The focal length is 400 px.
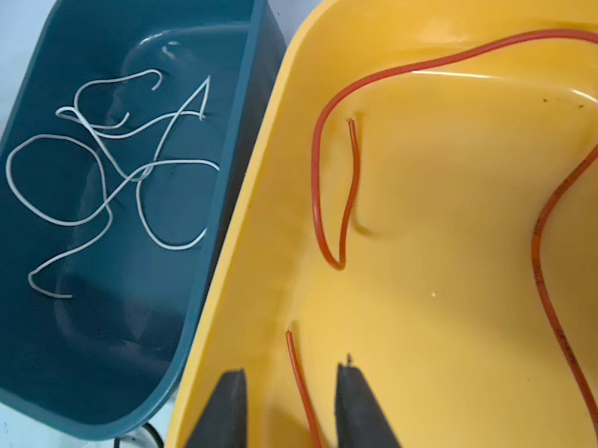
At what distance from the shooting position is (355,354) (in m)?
0.208

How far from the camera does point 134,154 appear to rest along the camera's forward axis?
276 millimetres

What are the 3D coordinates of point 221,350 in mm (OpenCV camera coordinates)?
(-33, 48, 175)

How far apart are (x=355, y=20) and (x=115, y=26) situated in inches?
7.50

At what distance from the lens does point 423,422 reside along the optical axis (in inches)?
7.63

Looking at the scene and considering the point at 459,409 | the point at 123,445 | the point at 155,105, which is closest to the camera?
the point at 459,409

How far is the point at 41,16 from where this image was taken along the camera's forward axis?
35.6 centimetres

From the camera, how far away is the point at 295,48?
17.3 cm

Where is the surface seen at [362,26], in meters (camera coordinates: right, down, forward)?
(0.031, -0.091, 0.185)

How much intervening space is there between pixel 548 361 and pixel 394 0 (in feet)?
0.528

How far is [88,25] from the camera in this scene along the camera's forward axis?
259 millimetres

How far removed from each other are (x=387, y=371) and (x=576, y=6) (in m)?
0.167

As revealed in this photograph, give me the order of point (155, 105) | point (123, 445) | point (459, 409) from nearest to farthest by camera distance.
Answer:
point (459, 409), point (123, 445), point (155, 105)

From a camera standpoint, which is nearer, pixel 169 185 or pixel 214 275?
pixel 214 275

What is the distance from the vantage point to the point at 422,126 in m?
0.212

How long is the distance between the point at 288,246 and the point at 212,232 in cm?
4.8

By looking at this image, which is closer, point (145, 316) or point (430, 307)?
point (430, 307)

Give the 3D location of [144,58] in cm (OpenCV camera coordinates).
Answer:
(-11.9, -12.0, 28.8)

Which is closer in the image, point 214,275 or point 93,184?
point 214,275

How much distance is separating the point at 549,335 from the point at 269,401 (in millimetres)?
132

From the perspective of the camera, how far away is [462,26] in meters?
0.178

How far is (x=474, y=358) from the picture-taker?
0.624ft

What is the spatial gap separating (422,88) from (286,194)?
9.5 centimetres
